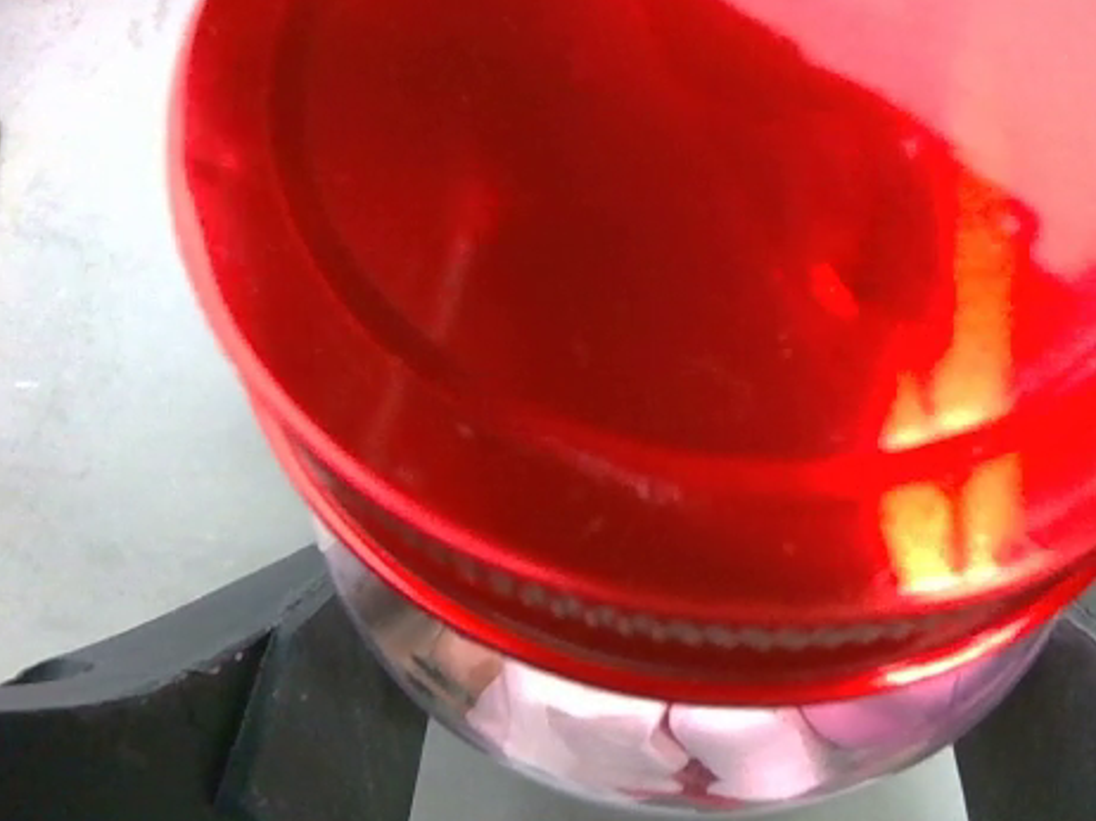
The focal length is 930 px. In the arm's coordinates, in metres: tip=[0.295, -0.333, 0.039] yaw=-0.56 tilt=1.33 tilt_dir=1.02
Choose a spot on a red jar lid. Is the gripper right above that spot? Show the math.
Red jar lid: pixel (746, 233)
Going straight down, the gripper lands at: (687, 498)
Error right in the image ~ 0.011 m
Error up in the image ~ -0.019 m (measured in the arm's xy plane; from this camera angle, the point appears above the landing spot)
Image right, in the arm's axes = (cos(yaw), sin(yaw)) = (cos(-0.56), sin(-0.56)) = (0.847, -0.531)
Image up, in the arm's axes = (-sin(yaw), cos(yaw)) = (0.531, 0.847)
Move = error right * image right + error up * image up = 0.011 * (0.847, -0.531) + (-0.019) * (0.531, 0.847) = (-0.001, -0.022) m
New position = tip + move = (0.295, -0.333) + (-0.001, -0.022) = (0.294, -0.355) m
Distance to move = sqrt((-0.001)**2 + (-0.022)**2) = 0.022 m
Lined up (within 0.02 m)? 0.022 >= 0.02, so no
